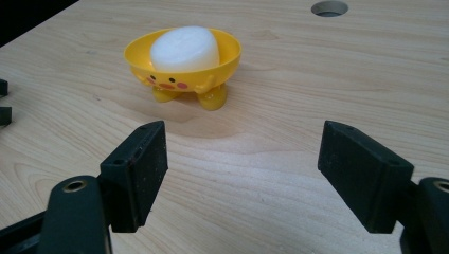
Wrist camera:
Quick check: the white ball at pixel x=184, y=49 wider than 2.8 centimetres? Answer: yes
Depth to the yellow bowl at pixel x=203, y=82, please. Write numbers in words. Answer: twenty centimetres
In three-dimensional space, how far apart are the yellow bowl at pixel x=203, y=82 and the white ball at pixel x=184, y=49? Write numbers in words. Answer: three centimetres
